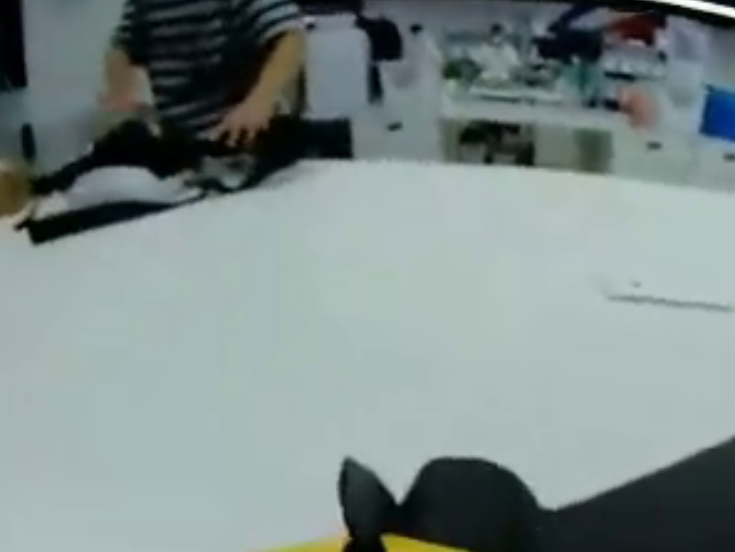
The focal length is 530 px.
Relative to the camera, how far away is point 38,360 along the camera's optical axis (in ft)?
1.165

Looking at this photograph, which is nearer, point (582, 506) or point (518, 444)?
point (582, 506)

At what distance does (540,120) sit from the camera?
2.251 meters

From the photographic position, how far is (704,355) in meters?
0.336

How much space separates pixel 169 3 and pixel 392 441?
1.119 meters

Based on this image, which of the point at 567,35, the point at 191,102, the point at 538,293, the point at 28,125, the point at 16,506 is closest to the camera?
the point at 16,506

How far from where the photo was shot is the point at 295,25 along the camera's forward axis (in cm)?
107.8

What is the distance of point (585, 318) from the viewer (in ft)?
1.300

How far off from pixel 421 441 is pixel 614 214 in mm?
561

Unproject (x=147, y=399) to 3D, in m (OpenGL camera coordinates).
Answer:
(-0.140, -0.077, -0.307)

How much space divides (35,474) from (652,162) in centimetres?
242.9

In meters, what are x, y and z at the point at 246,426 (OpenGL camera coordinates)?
(-0.069, -0.085, -0.283)

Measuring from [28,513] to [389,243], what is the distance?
445 millimetres

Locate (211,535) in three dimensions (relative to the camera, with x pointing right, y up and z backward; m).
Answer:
(-0.070, -0.115, -0.207)

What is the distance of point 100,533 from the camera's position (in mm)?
202

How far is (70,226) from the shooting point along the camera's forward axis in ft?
2.256

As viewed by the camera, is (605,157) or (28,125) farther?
(28,125)

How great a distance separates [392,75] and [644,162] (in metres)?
1.207

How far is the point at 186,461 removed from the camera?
10.02 inches

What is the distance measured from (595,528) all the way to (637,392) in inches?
5.12

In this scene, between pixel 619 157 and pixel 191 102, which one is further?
pixel 619 157

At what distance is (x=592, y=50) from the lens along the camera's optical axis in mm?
5197

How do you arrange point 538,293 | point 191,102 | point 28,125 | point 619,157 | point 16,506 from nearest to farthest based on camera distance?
point 16,506 → point 538,293 → point 191,102 → point 619,157 → point 28,125
